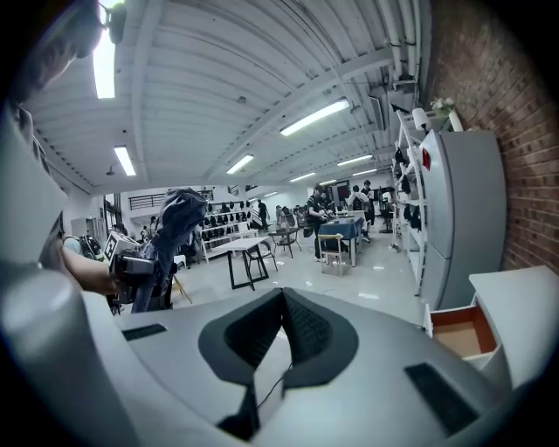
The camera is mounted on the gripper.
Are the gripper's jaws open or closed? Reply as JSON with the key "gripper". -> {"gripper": "closed"}
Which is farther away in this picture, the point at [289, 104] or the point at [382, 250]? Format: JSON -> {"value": "point at [382, 250]"}
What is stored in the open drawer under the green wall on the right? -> The wall on the right is reddish-brown brick, not green, and the open drawer near it looks empty.
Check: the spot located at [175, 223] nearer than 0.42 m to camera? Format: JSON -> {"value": true}
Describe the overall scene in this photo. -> This is a wide, fisheye view of a large indoor workspace with a white ribbed ceiling, long bright lights and a shiny pale floor. Several people are gathered around tables in the background, with shelves and chairs around the room. A tall grey fridge-like cabinet and a brick wall are on the right, and the black tips of a gripper are in the foreground.
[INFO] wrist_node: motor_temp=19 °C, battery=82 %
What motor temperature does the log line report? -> The log line reports a motor temperature of 19 °C.
